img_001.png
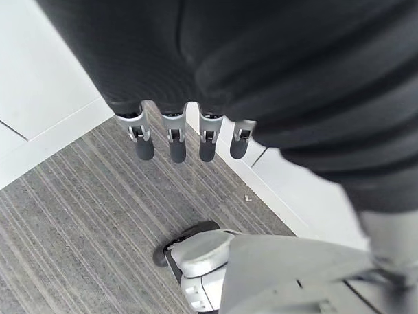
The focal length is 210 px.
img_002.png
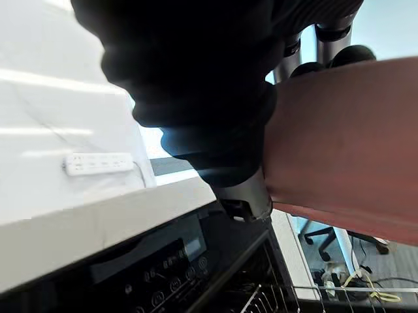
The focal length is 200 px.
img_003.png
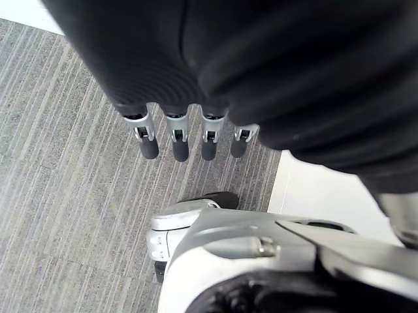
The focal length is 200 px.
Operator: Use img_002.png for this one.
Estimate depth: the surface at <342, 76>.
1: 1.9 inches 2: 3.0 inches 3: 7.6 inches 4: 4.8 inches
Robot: 2
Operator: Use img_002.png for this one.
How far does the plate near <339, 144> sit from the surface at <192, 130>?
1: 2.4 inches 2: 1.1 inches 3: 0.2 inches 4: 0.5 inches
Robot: 1
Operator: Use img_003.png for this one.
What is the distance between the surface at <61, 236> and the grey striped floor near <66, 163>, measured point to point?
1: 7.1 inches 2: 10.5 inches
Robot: 1
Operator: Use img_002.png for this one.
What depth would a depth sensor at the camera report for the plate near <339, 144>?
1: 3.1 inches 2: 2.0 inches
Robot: 1
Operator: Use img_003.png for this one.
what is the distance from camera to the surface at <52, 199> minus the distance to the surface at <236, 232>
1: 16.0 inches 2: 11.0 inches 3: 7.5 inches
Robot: 1
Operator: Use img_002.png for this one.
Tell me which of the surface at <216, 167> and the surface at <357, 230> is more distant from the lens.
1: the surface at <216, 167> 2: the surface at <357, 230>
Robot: 2
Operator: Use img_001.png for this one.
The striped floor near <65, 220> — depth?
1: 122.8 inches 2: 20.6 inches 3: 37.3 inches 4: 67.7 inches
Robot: 2
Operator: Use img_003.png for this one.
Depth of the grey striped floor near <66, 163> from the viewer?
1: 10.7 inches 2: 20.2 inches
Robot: 2
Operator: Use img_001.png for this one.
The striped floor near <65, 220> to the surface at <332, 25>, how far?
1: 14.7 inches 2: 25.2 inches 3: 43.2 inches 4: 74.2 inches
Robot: 2
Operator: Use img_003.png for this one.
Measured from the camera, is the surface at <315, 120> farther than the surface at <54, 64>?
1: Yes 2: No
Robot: 2
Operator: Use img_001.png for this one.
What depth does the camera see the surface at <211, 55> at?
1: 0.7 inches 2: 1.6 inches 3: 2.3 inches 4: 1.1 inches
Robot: 3
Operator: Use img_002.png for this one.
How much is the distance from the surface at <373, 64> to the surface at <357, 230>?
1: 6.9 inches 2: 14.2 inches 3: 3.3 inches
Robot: 3
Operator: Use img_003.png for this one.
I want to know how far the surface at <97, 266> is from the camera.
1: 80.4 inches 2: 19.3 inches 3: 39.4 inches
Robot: 2
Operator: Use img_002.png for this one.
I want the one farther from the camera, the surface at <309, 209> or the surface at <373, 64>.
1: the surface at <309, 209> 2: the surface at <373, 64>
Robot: 1
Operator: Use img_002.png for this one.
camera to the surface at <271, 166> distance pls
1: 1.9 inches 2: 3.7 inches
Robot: 2
